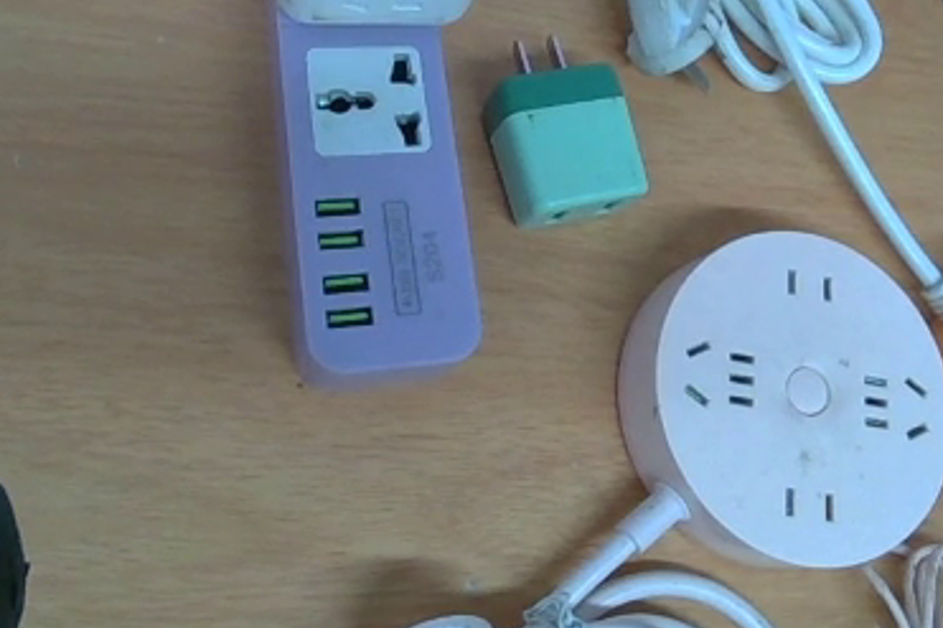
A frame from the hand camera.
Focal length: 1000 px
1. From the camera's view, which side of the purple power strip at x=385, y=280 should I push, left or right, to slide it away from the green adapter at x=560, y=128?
right
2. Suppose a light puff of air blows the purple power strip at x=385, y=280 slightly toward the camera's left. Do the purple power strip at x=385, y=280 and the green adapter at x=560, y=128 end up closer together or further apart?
further apart
